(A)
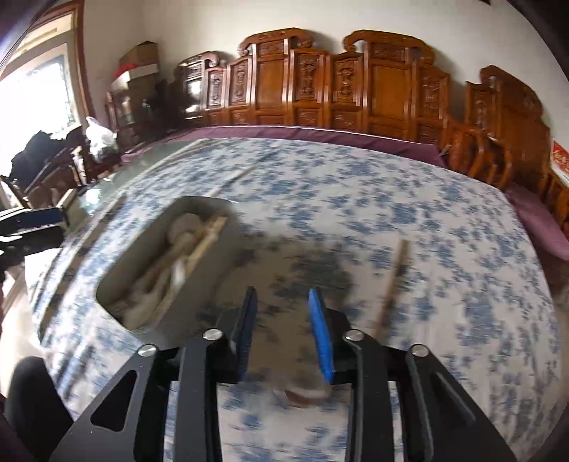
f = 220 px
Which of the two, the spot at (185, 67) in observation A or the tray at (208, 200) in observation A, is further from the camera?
the spot at (185, 67) in observation A
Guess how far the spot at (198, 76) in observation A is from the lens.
49.9 inches
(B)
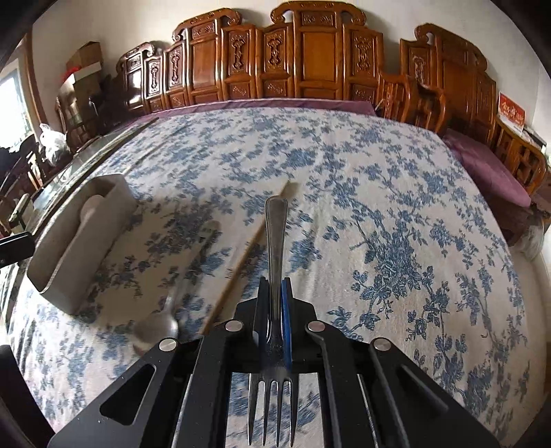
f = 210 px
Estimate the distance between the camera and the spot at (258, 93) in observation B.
40.6 inches
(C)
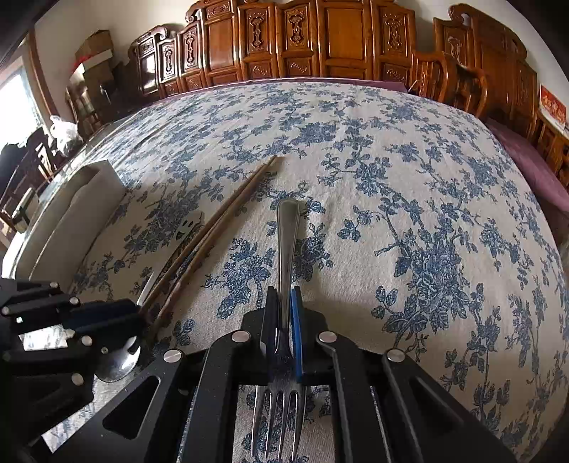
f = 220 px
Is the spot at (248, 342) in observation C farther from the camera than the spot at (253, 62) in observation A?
no
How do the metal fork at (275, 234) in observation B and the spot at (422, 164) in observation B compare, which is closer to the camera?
the metal fork at (275, 234) in observation B
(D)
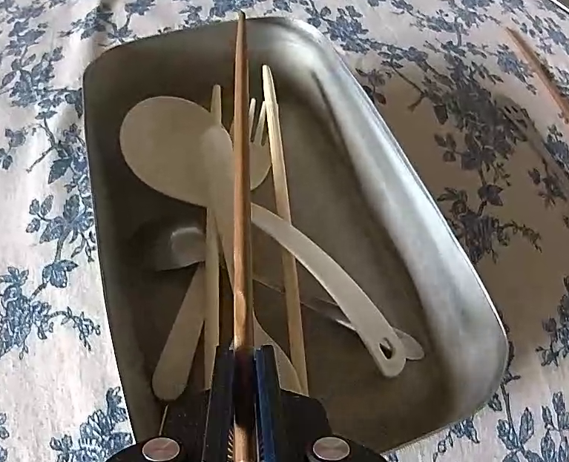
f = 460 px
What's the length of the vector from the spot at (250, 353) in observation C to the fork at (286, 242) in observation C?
3.5 inches
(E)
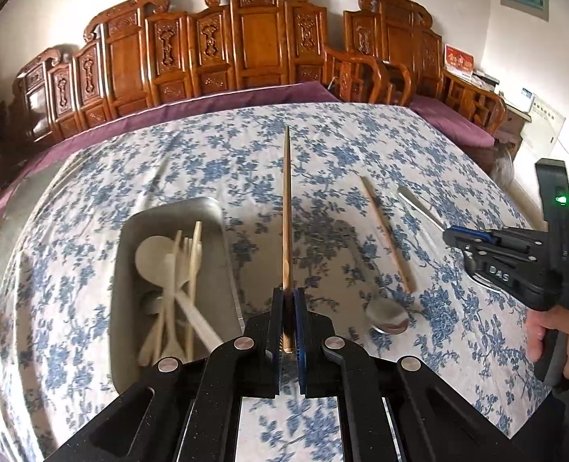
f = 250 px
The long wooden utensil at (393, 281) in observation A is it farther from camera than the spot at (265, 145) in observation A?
no
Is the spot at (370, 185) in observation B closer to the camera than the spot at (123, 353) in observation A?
no
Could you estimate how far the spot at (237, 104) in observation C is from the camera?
14.3 inches
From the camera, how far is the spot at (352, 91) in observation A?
37.3 inches
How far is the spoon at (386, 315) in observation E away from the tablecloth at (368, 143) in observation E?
14.3 inches
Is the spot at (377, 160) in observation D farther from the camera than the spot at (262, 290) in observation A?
no
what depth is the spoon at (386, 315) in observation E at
8.7 inches
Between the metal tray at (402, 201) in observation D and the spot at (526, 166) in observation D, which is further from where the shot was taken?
the spot at (526, 166) in observation D
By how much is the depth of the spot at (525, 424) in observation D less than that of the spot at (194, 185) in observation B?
4.7 inches
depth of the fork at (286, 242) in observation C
5.9 inches
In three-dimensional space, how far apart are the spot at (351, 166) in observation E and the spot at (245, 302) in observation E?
11.4 inches
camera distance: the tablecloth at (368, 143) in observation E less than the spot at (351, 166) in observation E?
no
